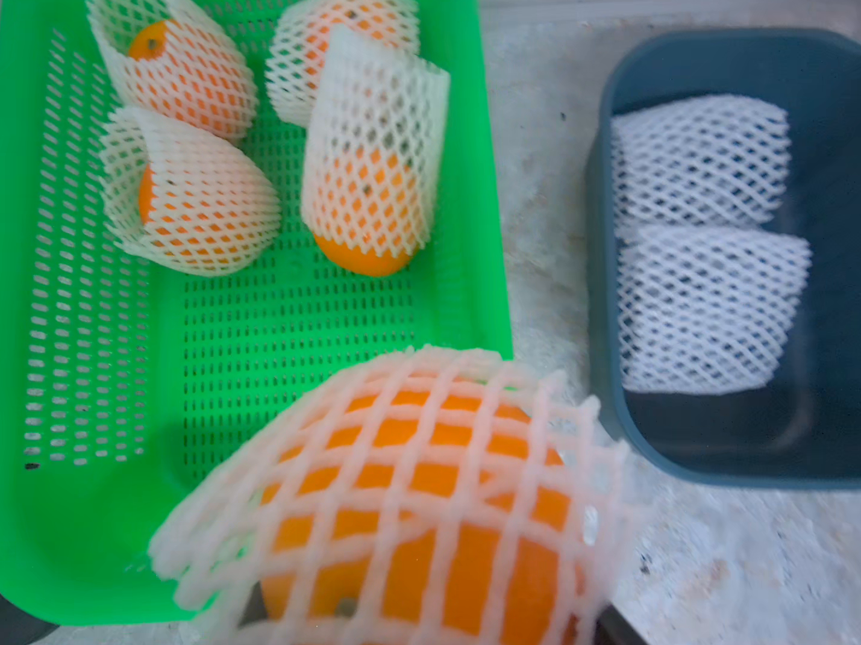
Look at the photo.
What is the Euclidean distance from the gripper fingertips to the netted orange at (x=425, y=515), in centimetres? Say it as you would aloud.
three centimetres
